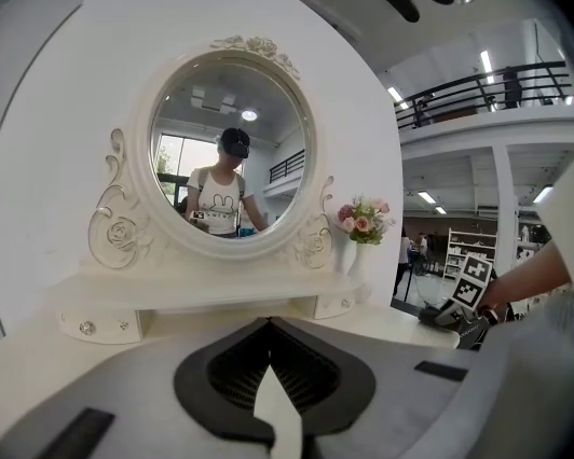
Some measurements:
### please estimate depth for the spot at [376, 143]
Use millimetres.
745 millimetres

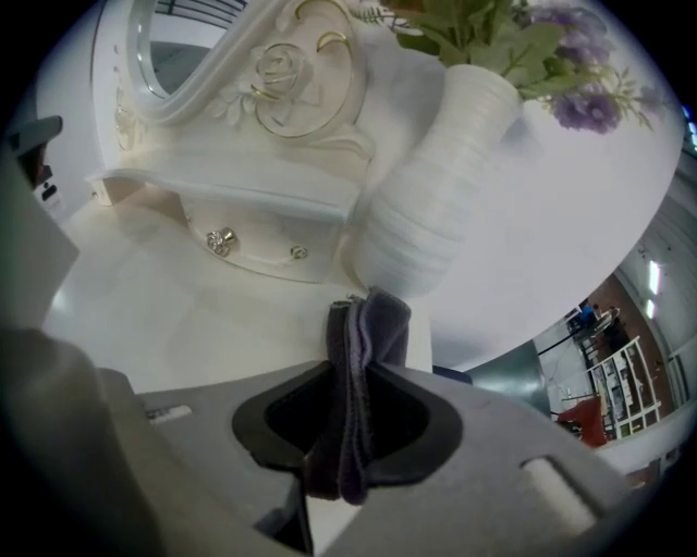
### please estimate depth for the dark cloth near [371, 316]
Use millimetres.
111 millimetres

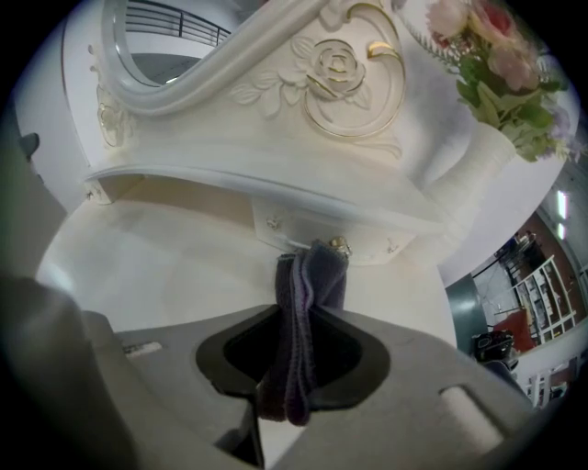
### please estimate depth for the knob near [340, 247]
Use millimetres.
123 millimetres

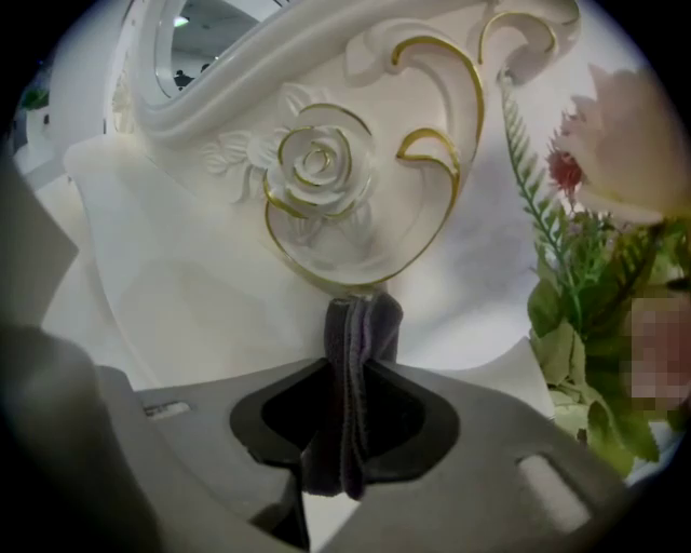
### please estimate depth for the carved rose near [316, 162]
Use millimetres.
75 millimetres

